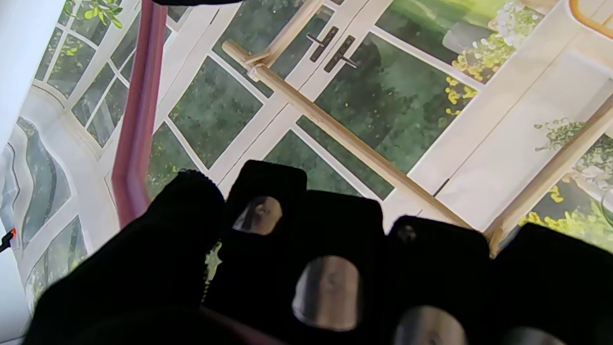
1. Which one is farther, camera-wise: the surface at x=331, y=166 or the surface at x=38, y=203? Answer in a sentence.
The surface at x=38, y=203 is further.
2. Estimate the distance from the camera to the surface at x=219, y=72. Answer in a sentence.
The camera is 75 cm from the surface at x=219, y=72.
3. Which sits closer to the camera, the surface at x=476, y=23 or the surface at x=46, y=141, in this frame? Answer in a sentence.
I'd say the surface at x=476, y=23.
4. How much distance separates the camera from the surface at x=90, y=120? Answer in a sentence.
The camera is 87 cm from the surface at x=90, y=120.
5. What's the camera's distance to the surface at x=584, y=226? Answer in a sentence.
It's roughly 42 cm from the lens.
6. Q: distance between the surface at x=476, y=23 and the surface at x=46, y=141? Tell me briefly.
Somewhere around 108 cm.
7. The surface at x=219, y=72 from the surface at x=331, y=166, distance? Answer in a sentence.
They're about 36 cm apart.
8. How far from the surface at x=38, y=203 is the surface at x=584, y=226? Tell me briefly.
Approximately 114 cm.
